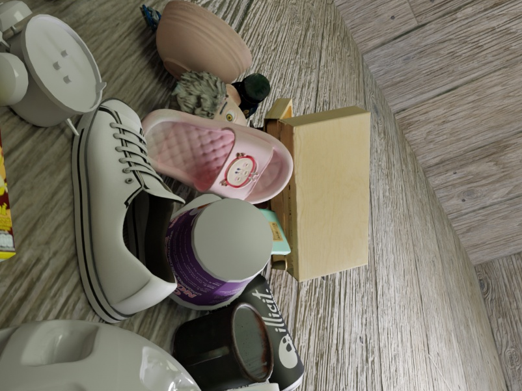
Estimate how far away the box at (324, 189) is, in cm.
91.3
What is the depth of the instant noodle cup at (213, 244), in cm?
63.8
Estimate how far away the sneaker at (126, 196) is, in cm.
61.4
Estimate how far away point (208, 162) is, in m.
0.728
